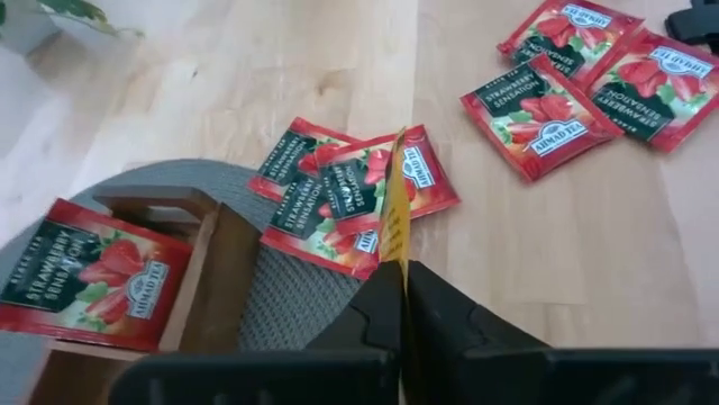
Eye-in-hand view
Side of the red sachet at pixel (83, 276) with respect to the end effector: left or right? Left
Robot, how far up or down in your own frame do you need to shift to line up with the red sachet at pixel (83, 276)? Down: 4.3cm
